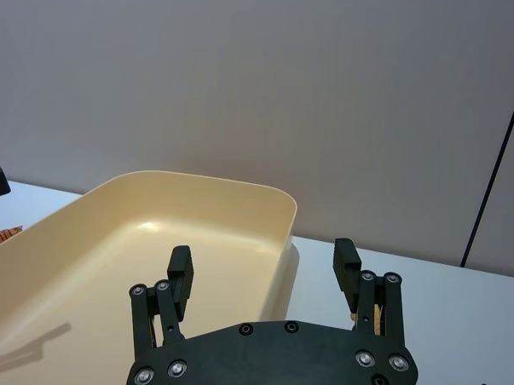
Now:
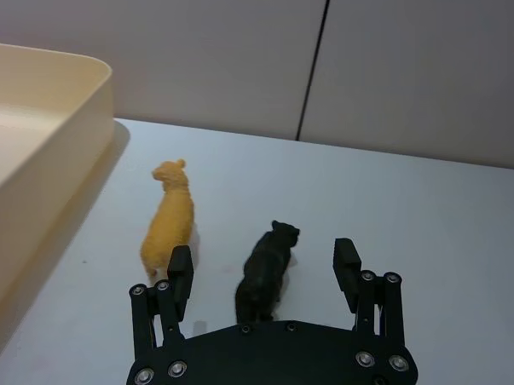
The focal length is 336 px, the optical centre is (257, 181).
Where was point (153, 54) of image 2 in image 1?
[324, 182]
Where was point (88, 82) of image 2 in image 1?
[269, 207]
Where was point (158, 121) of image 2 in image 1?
[320, 238]
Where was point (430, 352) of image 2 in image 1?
out of view
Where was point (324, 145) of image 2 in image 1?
[497, 274]
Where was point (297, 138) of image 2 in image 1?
[463, 264]
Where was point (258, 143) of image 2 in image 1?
[422, 268]
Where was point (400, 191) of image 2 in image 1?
out of view
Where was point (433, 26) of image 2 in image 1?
out of view
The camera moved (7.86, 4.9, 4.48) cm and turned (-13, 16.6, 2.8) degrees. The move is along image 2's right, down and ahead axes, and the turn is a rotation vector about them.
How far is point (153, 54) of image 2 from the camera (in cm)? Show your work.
Match in image 1: (324, 182)
Lens distortion: small
Corrected for the turn = (324, 182) rotated by (13, -16.6, -2.8) degrees = (224, 104)
Shift in x = 224 - 153 = 71 px
Pixels from centre = 224 - 257 = -33 px
Depth = (focal length * move right - pixels from centre * move ahead) / shift = (336 * 7.86 - (-33) * 4.48) / 71 = (2640.96 - (-147.84)) / 71 = 2788.8 / 71 = 39.3 cm
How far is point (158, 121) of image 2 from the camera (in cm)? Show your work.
Match in image 1: (320, 238)
Lens distortion: small
Corrected for the turn = (320, 238) rotated by (13, -16.6, -2.8) degrees = (222, 160)
Shift in x = 222 - 158 = 64 px
Pixels from centre = 222 - 257 = -35 px
Depth = (focal length * move right - pixels from centre * move ahead) / shift = (336 * 7.86 - (-35) * 4.48) / 64 = (2640.96 - (-156.8)) / 64 = 2797.76 / 64 = 43.7 cm
